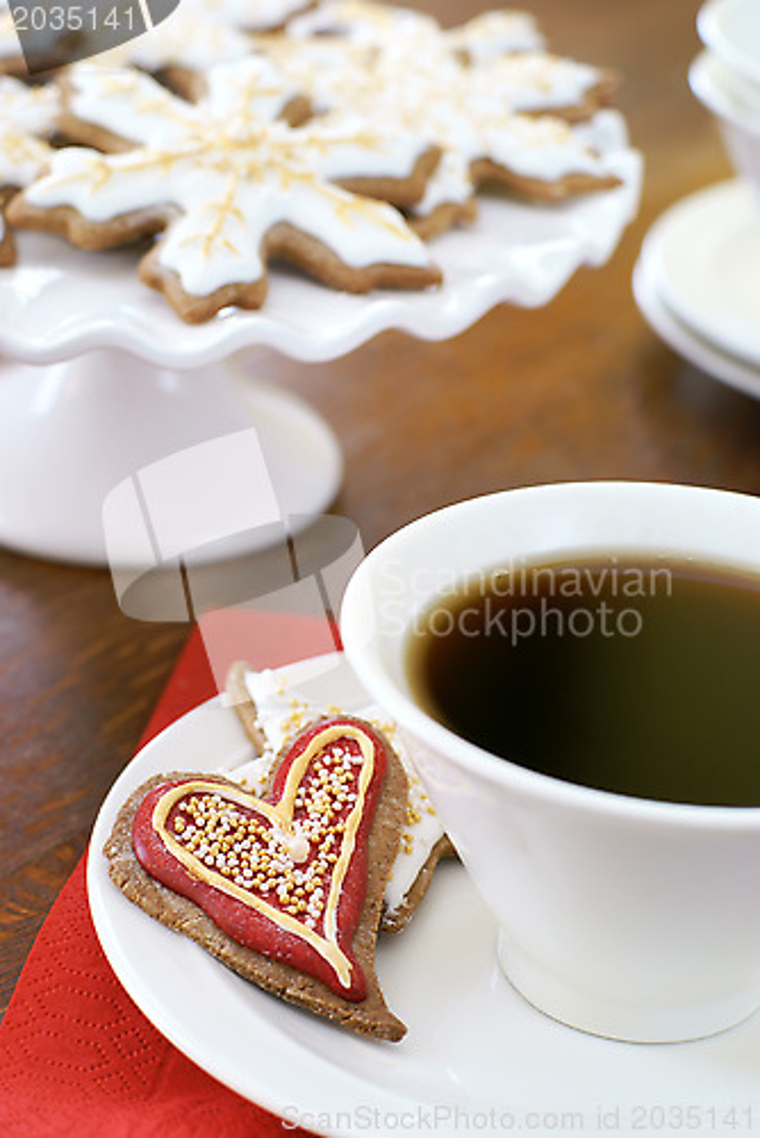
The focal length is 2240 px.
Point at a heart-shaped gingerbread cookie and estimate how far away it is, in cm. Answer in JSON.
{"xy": [278, 868], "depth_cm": 47.1}
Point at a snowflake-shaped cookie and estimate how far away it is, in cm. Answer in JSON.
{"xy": [230, 187], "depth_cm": 60.9}
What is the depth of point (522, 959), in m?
0.469
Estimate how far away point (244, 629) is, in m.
0.595
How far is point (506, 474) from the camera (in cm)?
71.5
